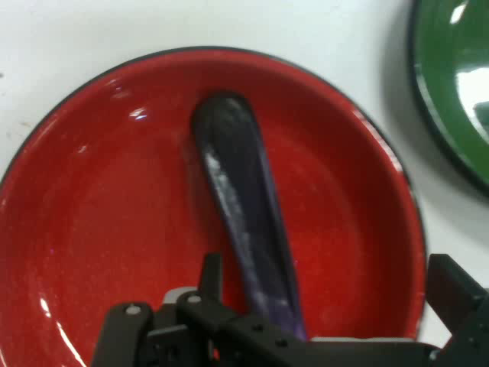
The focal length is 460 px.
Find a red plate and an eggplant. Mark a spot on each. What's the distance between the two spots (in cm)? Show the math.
Red plate: at (92, 215), depth ≈ 29.0 cm
Eggplant: at (244, 207), depth ≈ 24.8 cm
Offset in the image plane ≈ 9.6 cm
Depth offset = 29.0 - 24.8 = 4.2 cm
Distance = √(offset in the image plane² + depth offset²) = √(9.6² + 4.2²) = 10.5 cm
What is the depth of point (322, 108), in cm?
26.0
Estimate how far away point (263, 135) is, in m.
0.284
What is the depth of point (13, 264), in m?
0.269
